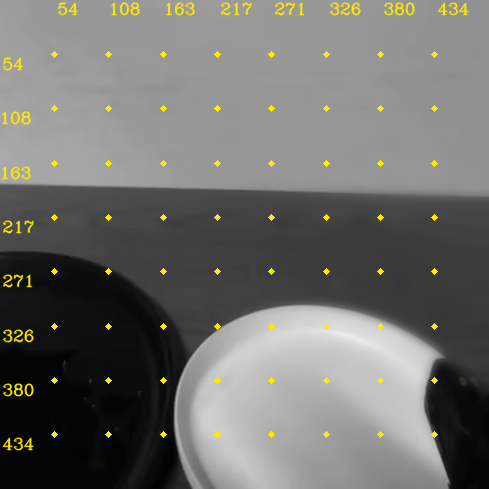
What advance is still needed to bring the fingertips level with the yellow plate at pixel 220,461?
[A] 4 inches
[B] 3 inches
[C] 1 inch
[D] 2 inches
A
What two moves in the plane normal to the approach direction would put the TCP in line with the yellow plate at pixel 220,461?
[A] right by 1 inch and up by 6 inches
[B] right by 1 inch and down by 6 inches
B
